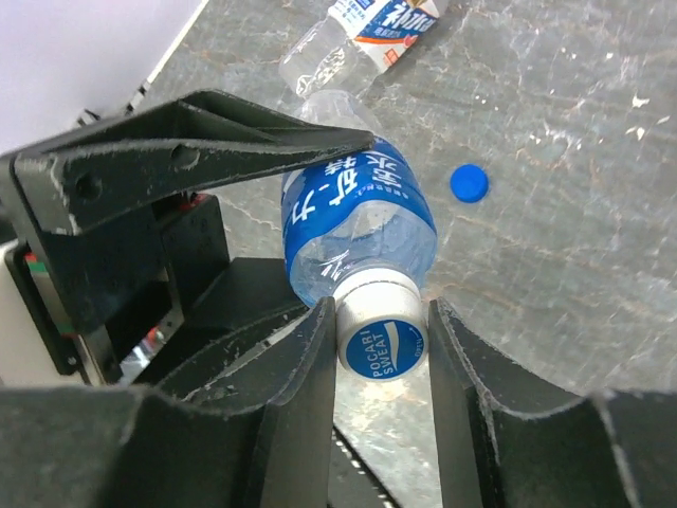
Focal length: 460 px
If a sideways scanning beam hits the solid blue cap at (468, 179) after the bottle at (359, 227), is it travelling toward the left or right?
right

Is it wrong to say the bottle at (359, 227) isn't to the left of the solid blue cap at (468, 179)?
yes

